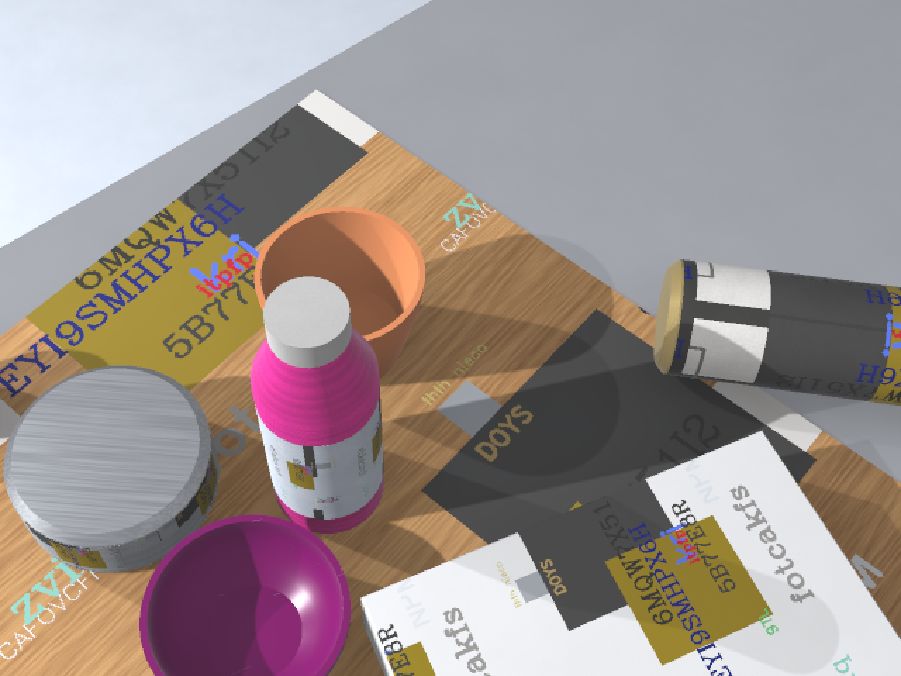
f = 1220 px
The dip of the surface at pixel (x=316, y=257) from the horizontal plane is 79°.
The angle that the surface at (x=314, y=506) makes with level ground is 90°.
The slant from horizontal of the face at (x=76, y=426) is 0°.
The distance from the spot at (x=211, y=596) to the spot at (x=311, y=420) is 0.11 m.
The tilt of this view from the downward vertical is 33°.
